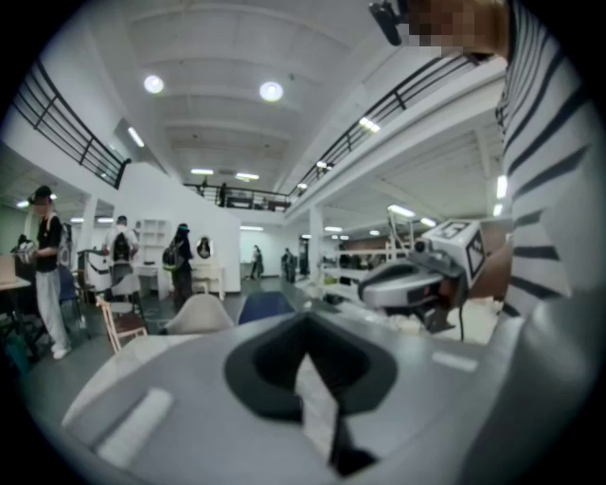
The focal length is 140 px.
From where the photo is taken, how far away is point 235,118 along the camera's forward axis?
11.227ft

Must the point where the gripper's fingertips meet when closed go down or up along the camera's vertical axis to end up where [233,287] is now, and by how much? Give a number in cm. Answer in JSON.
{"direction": "down", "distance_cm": 109.6}

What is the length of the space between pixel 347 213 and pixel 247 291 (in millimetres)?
3768

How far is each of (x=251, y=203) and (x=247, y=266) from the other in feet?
8.02

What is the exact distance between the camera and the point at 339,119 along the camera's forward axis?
304.4 cm

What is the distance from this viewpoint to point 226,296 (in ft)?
10.32

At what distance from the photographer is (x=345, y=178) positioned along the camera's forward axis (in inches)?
96.04

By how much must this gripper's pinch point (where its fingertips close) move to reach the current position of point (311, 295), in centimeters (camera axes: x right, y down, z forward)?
(20.7, 124.9, 336.8)

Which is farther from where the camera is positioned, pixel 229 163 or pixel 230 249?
pixel 229 163

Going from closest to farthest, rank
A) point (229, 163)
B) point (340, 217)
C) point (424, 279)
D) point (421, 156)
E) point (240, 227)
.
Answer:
point (424, 279)
point (421, 156)
point (240, 227)
point (340, 217)
point (229, 163)

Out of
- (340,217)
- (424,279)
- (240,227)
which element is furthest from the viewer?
(340,217)

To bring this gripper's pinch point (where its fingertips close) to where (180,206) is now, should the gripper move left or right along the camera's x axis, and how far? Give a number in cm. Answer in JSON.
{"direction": "left", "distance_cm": 309.8}

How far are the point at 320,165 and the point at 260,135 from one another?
2687mm

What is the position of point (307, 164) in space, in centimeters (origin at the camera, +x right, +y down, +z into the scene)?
(14.1, -295.8, 492.4)

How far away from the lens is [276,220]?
5.39 metres

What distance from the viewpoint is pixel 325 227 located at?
17.079 feet

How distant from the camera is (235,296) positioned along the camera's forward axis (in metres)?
3.22

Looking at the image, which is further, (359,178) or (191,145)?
(191,145)

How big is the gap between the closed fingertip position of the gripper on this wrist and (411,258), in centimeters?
18.1

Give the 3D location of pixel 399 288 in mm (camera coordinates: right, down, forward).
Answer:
(107, 50, 139)

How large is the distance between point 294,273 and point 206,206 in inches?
149.32

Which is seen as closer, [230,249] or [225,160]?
[230,249]

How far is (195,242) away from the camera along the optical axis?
10.042ft

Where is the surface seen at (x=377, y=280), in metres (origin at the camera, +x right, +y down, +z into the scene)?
(0.096, 0.049, 0.170)

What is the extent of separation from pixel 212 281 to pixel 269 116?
5.08 m

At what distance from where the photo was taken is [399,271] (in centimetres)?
18.1

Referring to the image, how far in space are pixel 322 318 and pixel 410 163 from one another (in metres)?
3.02
